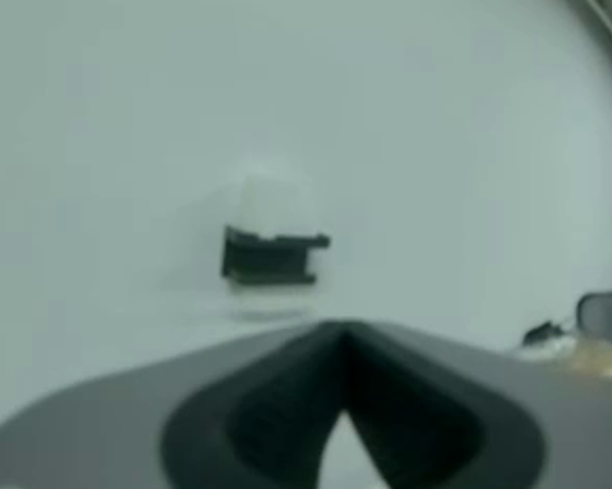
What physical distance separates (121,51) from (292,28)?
32.7 cm

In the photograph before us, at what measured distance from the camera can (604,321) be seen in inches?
5.54

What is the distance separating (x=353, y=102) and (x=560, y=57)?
1380 millimetres

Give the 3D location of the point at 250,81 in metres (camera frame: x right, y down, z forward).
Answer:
(-0.108, -0.294, 0.526)

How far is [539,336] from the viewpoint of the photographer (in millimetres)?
1109

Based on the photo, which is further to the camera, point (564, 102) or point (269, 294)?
point (564, 102)

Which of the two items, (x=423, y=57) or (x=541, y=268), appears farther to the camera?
(x=541, y=268)

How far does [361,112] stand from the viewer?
0.64m

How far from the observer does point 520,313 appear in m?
1.10

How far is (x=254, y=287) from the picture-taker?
60.5 cm

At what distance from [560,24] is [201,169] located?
1.91 metres

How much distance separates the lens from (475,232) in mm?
886

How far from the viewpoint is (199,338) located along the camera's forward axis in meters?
0.57

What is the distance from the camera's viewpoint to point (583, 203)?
4.412 ft

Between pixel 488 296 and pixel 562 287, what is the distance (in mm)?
717

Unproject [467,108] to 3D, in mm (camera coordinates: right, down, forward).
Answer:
(478, -387, 802)

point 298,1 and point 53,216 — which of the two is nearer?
point 53,216

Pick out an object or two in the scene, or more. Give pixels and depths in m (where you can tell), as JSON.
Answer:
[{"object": "holder", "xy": [275, 253]}, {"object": "roll", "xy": [271, 201], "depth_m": 0.503}]
